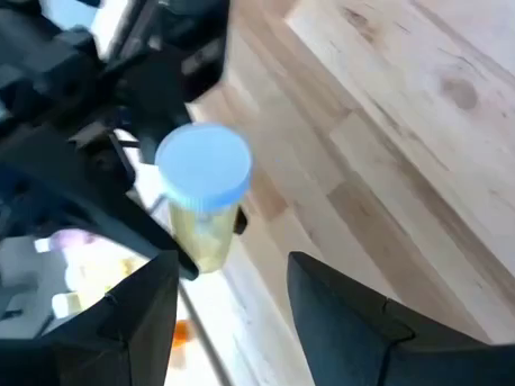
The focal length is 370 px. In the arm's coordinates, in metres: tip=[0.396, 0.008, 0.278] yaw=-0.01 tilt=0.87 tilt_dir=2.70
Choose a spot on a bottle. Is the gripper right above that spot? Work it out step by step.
Bottle: pixel (206, 220)
Going straight down, the gripper lands at: (472, 221)
Offset right in the image ≈ -0.007 m
Offset up in the image ≈ 0.014 m
Image right, in the arm's axes = (cos(yaw), sin(yaw)) = (cos(-0.01), sin(-0.01)) = (1.000, -0.010)
Image up, in the arm's axes = (-sin(yaw), cos(yaw)) = (0.010, 1.000)
Move = offset right * image right + offset up * image up = -0.007 * (1.000, -0.010) + 0.014 * (0.010, 1.000) = (-0.007, 0.014) m
Target = tip + move = (0.396, 0.008) + (-0.007, 0.014) = (0.389, 0.022) m
Distance to move = sqrt((-0.007)^2 + 0.014^2) = 0.016 m
Lined up (within 0.02 m)? 0.016 < 0.02, so yes
